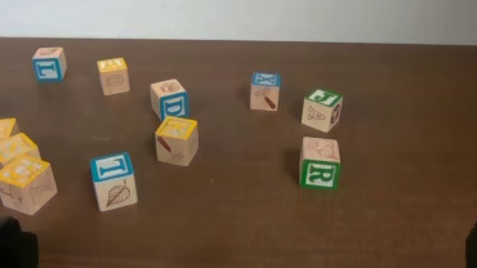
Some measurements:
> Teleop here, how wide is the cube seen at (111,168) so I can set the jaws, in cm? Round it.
3
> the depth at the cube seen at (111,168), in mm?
324
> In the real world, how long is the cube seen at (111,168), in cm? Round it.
4
